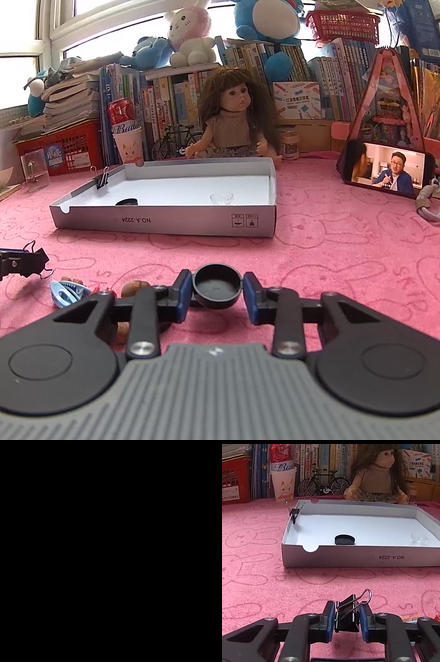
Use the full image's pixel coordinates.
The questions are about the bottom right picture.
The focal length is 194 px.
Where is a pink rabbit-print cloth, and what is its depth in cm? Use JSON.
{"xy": [228, 582], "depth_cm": 21.8}
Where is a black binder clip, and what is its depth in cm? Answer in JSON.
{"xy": [348, 617], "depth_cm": 14.6}
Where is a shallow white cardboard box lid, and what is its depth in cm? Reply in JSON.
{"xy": [375, 557], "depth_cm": 26.6}
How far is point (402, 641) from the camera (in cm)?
7.4
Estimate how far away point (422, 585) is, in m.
0.25
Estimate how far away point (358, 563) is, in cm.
26.8
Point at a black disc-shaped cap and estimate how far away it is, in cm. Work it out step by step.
Position in the image: (345, 539)
Endpoints: (334, 540), (354, 540)
Apparent size = 354 - 334 = 20 px
Physical size: about 3.5 cm
Depth = focal length * physical size / apparent size = 194 * 3.5 / 20 = 34.0 cm
